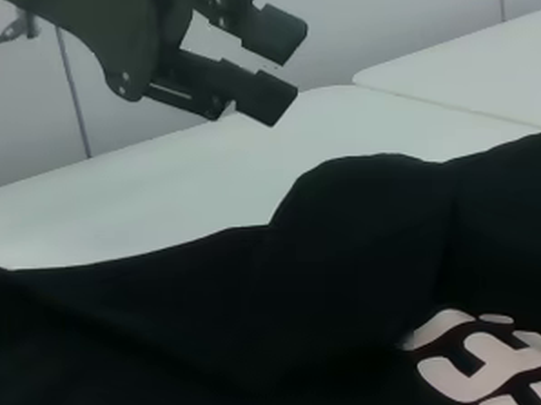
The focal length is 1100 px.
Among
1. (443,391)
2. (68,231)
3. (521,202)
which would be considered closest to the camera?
(443,391)

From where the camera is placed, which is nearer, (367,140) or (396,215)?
(396,215)

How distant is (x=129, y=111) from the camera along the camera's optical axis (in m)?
0.894

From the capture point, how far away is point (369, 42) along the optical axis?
3.185 ft

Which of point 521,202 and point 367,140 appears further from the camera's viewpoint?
point 367,140

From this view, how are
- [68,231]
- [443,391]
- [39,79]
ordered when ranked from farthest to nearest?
1. [39,79]
2. [68,231]
3. [443,391]

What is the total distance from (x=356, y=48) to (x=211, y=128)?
20.1cm

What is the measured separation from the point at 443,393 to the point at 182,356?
0.110m

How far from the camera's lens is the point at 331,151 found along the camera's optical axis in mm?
725

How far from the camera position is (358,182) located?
53.5cm

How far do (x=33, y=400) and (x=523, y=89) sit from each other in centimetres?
45.6

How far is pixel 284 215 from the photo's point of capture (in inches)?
20.59

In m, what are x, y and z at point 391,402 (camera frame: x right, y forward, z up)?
(0.044, 0.408, -0.073)

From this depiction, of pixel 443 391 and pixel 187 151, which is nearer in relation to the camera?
pixel 443 391

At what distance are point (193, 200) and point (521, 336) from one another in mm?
290

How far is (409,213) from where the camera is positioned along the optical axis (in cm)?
50.7

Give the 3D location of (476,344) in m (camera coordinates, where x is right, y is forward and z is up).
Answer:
(0.080, 0.436, -0.055)

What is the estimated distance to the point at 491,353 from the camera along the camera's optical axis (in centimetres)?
42.9

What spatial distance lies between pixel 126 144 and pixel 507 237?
1.573 ft

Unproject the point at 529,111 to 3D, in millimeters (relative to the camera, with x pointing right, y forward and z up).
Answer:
(170, 732, 60)

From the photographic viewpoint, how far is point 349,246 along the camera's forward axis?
0.495 meters

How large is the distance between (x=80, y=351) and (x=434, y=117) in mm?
360

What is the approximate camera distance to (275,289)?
0.485 metres
